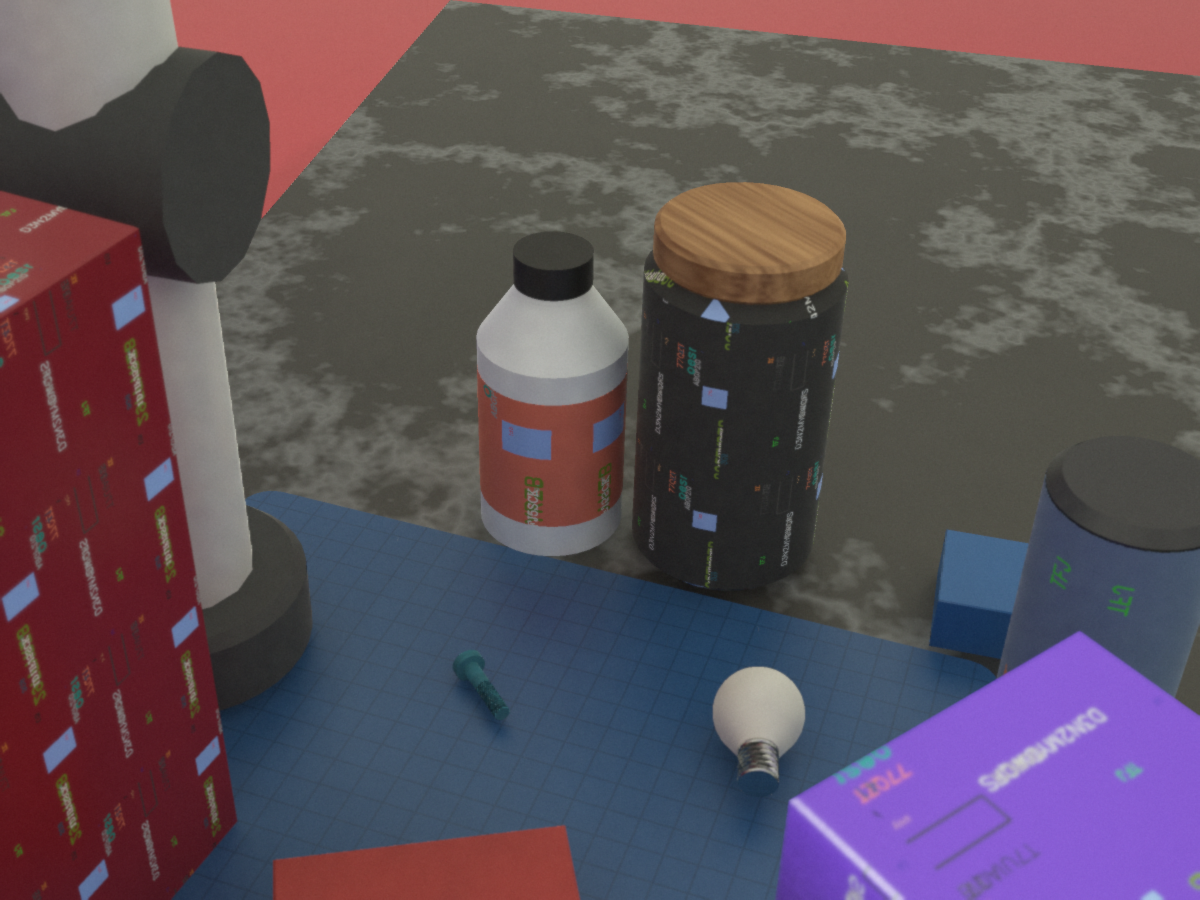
Query: Please give distance of the jar located at (736, 382) from the bottle located at (552, 403).
Result: 2.9in
Query: between the bolt located at (475, 674) and the spot at (1020, 897) which is further from camera
Result: the bolt located at (475, 674)
Query: How far is the bottle located at (552, 403) from where the picture was taken?
Result: 22.8in
Query: Find the depth of the block located at (976, 593).
Result: 22.6in
Query: Where along the depth axis is the spot at (1090, 583), counting from the camera?
Result: 17.4in
Query: Work out how far the jar located at (736, 382) is from the camera's viewpoint.
Result: 21.4in
Query: How much depth separates the spot at (134, 211) from the spot at (562, 454)?
Result: 6.4in
